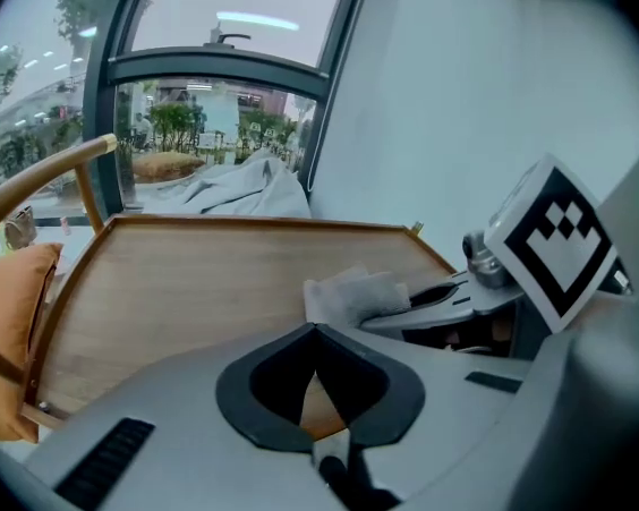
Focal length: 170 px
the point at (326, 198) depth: 62.8 cm
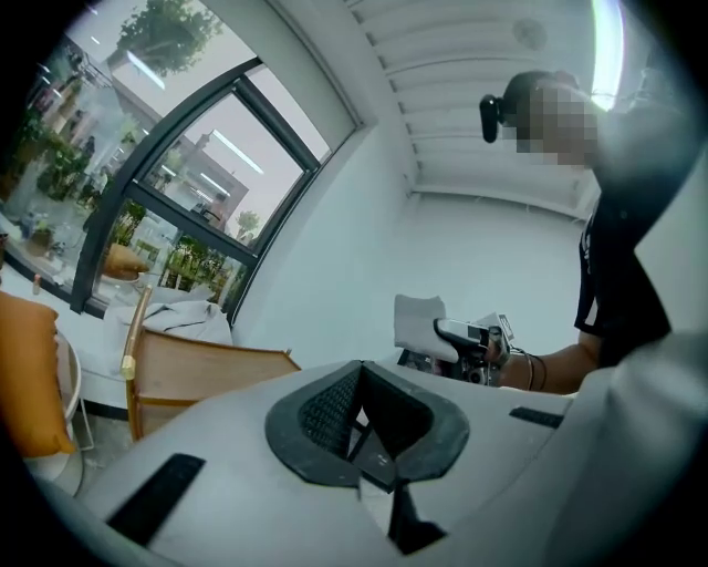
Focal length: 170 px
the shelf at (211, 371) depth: 38.4 cm
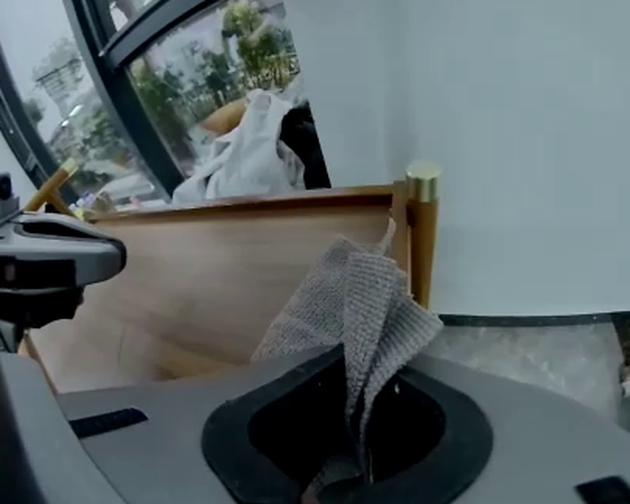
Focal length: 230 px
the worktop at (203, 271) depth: 21.5 cm
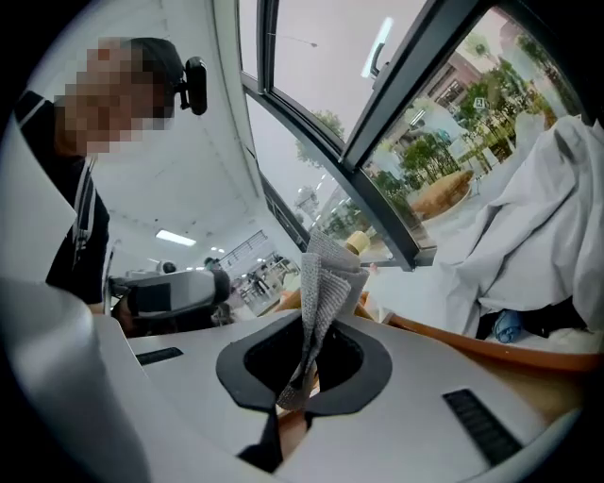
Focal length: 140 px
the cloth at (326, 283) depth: 9.0 cm
